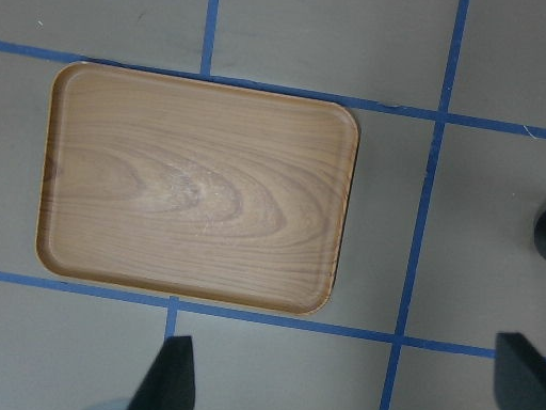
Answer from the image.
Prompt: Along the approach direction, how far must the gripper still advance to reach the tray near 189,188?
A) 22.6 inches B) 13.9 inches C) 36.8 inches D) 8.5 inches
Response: B

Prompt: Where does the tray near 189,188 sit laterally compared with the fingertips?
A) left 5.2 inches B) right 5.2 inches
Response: A

